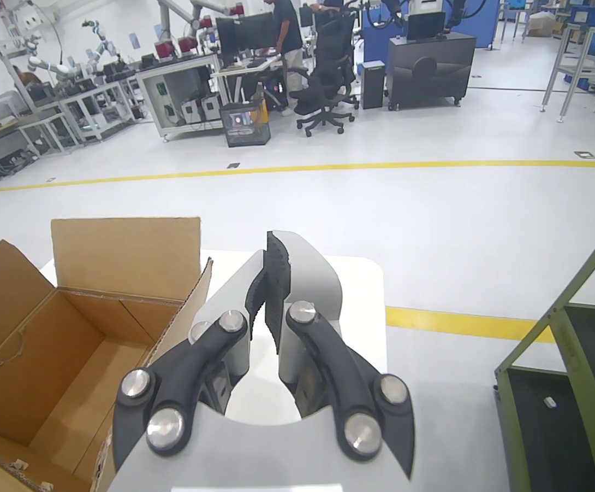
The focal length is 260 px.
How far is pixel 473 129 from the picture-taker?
2.506m

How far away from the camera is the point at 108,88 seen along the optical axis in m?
4.054

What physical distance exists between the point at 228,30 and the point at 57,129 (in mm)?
3756

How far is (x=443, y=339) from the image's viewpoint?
106.1cm

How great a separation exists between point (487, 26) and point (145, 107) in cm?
623.1

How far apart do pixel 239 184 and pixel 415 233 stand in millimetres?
1484

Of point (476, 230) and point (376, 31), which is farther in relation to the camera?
point (376, 31)

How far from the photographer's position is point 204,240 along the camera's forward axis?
1.721m

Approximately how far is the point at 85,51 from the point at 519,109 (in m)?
6.749

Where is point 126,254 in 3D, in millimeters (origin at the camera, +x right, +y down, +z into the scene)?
(-257, 12, 363)

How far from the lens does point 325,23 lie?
2.253 meters

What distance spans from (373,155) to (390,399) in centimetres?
251.2

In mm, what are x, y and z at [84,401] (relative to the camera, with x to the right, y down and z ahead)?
(-378, 277, 405)

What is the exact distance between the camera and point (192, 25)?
3.010 meters

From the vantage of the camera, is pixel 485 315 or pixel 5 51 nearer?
pixel 485 315

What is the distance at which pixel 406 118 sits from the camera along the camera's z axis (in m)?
2.915

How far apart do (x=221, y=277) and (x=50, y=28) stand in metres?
6.919

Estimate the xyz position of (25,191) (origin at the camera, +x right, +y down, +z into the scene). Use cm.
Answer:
(-351.2, -72.2, 289.8)

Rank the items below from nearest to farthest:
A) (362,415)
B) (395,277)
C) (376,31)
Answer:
(362,415), (395,277), (376,31)

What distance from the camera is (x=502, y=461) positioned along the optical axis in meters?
0.747

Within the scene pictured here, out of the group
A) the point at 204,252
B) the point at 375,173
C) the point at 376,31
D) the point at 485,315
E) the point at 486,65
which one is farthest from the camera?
the point at 486,65

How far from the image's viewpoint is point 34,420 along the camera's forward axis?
0.363 m
